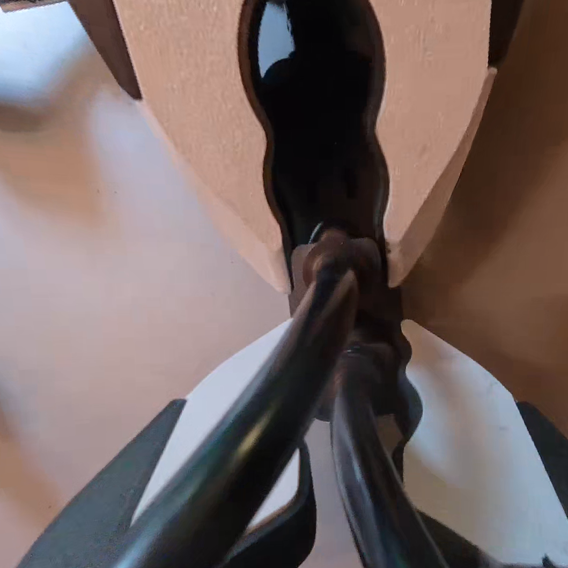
[request] Estimate the distance from the camera to the point at (x=546, y=251). Measure in cm. Digits only.
[reply] 15.8
[request] Determine whether the point at (x=540, y=36) or the point at (x=489, y=458) is closer to the camera.
[reply] point at (x=489, y=458)
[request] Judging from the image, how far is the point at (x=540, y=36) from the point at (x=549, y=172) (cm)? Digits only.
[reply] 4.8
[request] how far the point at (x=480, y=464) from the point at (x=546, y=251)
Measure in cm. Digits only.
[reply] 12.0
[request] the point at (x=205, y=319) or the point at (x=137, y=516) nearer to camera
[reply] point at (x=137, y=516)
[request] How far is the point at (x=489, y=458) from the point at (x=205, y=319) (cm)? Digits only.
[reply] 12.7
[request] From this vantage point, how far off is the point at (x=549, y=172) (cm)? Digits only.
[reply] 16.0
